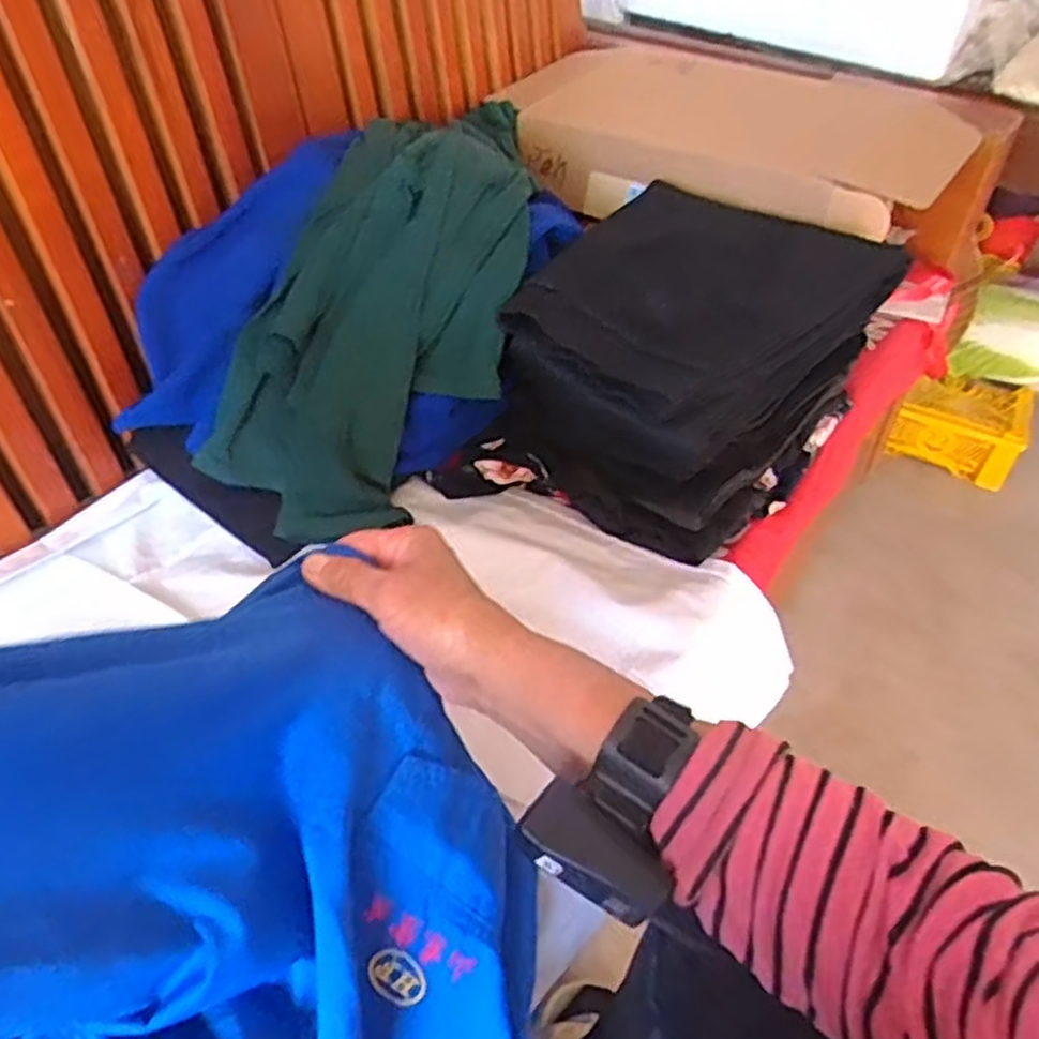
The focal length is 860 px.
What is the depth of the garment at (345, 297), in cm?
68.9
